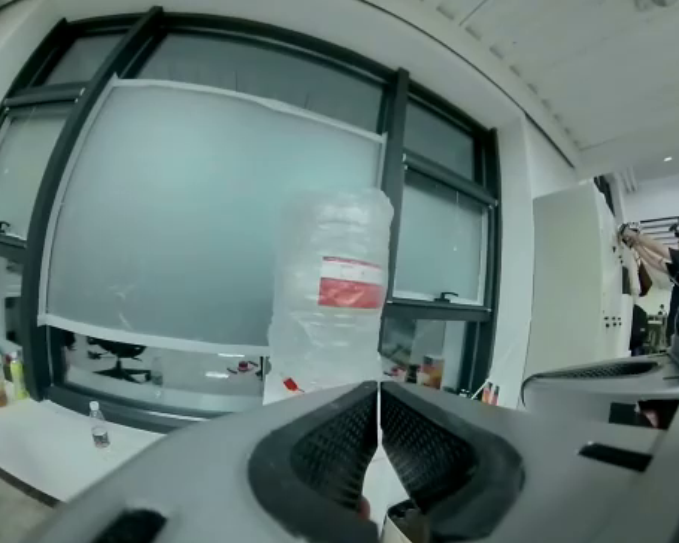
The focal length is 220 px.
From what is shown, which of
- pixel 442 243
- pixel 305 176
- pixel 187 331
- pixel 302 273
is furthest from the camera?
pixel 442 243

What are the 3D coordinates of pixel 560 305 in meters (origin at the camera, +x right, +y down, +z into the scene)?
(1.197, 0.187, 0.879)

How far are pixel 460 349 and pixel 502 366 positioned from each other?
35.2cm

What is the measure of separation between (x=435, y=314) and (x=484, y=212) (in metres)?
0.88

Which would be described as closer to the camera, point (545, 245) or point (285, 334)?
point (285, 334)

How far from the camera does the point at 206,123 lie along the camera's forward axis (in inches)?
35.50

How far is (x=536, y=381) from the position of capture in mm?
107

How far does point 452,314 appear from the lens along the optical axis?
1.20 m

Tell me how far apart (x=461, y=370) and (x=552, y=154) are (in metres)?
2.07

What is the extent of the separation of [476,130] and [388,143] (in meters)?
1.02

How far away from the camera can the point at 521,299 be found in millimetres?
1127

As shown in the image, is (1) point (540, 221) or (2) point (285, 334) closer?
(2) point (285, 334)

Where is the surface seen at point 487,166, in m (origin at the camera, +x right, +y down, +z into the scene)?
(1.154, -0.862, 1.471)

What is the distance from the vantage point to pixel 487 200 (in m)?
1.32

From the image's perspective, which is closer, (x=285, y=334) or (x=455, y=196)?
(x=285, y=334)

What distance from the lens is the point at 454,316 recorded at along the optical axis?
120.4 centimetres

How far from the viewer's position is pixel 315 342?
42.6 cm

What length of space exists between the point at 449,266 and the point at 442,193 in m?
0.47

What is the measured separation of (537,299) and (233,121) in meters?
1.90

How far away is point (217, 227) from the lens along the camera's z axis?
0.92 metres

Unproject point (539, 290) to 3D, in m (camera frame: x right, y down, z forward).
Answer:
(1.169, 0.110, 1.018)

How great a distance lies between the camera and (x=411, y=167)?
113.1 cm

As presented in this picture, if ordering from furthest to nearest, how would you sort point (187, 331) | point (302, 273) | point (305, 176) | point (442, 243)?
point (442, 243)
point (305, 176)
point (187, 331)
point (302, 273)
